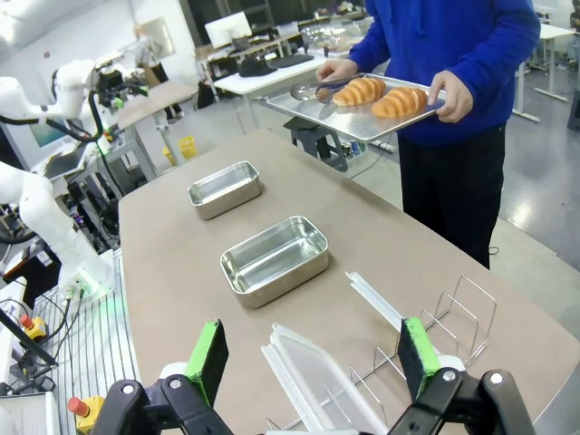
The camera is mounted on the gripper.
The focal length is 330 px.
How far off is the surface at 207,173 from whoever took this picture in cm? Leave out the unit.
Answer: 102.0
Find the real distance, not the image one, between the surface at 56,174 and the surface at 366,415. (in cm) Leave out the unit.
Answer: 259.5
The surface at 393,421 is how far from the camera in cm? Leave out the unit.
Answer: 35.4
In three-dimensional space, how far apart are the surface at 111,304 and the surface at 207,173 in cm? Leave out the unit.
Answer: 51.2
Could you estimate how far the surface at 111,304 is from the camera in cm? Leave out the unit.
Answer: 87.0
